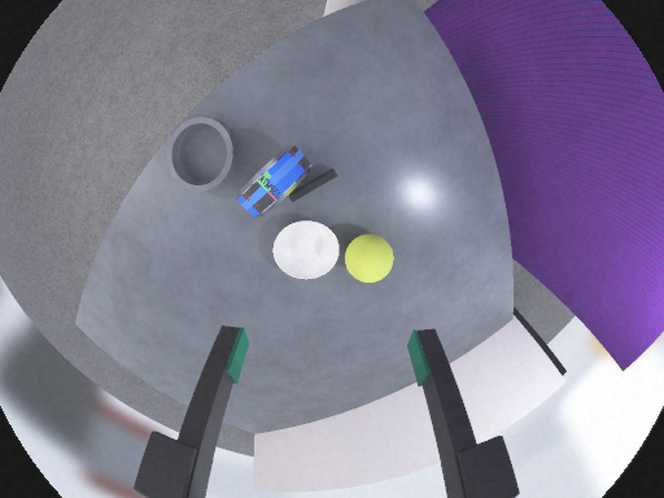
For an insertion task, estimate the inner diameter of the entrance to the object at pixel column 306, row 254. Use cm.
Around 8.6 centimetres
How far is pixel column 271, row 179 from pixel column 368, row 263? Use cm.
Around 15.1 centimetres
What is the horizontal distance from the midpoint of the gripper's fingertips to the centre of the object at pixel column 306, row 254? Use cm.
Around 5.5 centimetres
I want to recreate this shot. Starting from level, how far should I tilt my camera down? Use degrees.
Around 61°
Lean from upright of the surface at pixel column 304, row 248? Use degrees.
Around 90°
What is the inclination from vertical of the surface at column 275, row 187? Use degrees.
Around 81°
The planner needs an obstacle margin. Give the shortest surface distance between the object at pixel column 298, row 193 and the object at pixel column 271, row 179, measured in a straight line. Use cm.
Around 1.2 centimetres
